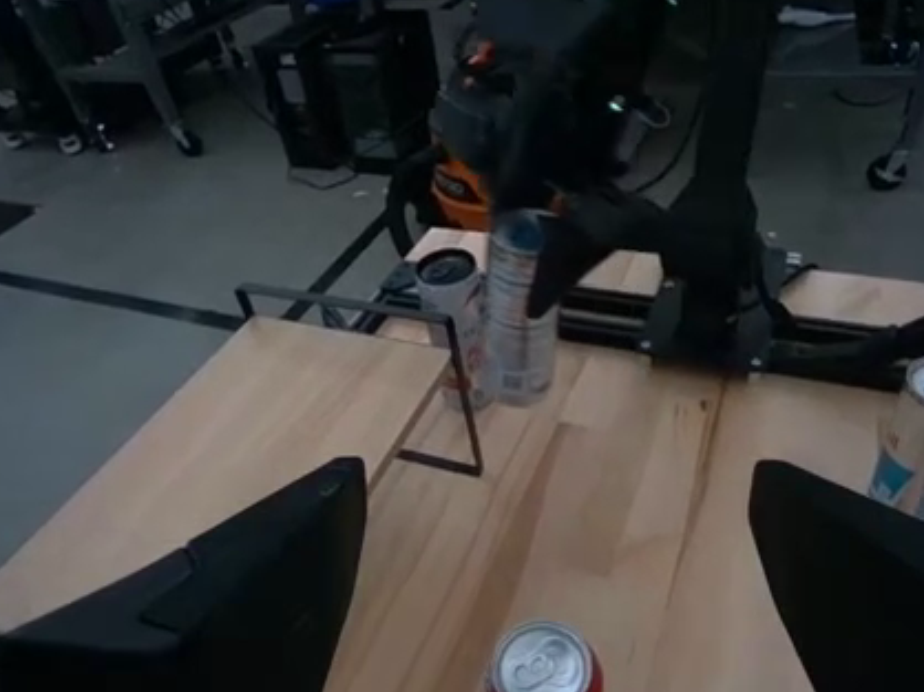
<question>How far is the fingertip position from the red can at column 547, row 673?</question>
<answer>roughly 12.1 in</answer>
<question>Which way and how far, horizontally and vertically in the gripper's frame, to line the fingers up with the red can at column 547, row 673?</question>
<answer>0.6 in to the right, 8.9 in down</answer>
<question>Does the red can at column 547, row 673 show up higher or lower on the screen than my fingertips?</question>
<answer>lower</answer>
